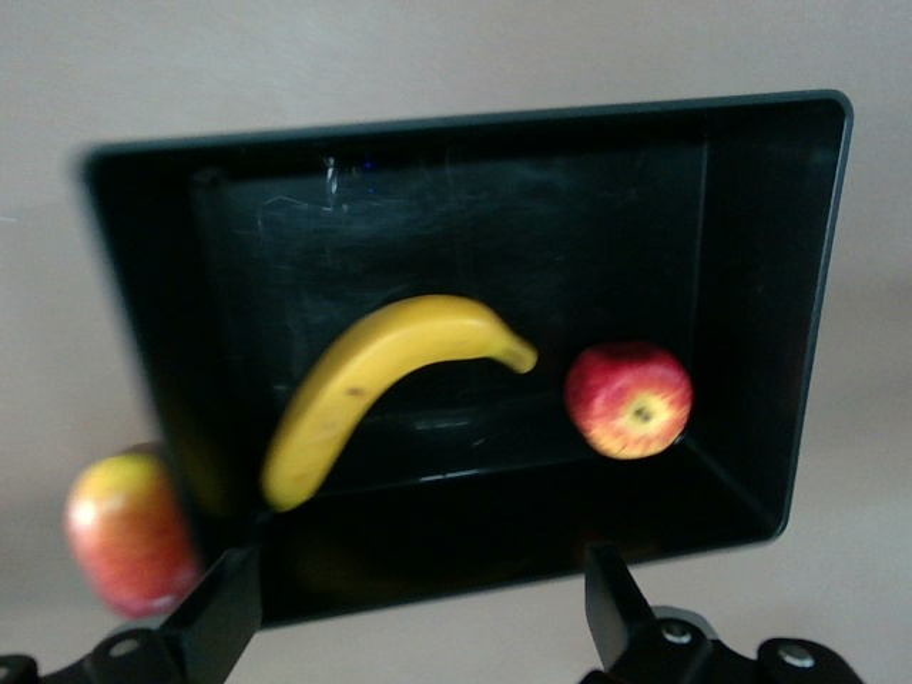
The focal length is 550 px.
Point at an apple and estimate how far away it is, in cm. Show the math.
Pixel: (629, 401)
Endpoints: (565, 401), (691, 401)
Apparent span = 691 - 565 = 126 px
Actual span ≈ 7.4 cm
Distance from the camera = focal length * actual span / apparent span = 550 * 7.4 / 126 = 32.3 cm
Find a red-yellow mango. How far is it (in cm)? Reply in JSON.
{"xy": [127, 535], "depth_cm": 31.1}
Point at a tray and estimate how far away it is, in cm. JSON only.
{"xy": [812, 285], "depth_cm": 27.5}
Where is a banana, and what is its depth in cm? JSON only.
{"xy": [379, 385], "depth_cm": 31.3}
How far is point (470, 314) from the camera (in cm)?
31.7
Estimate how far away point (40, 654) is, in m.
0.39
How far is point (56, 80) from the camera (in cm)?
27.5
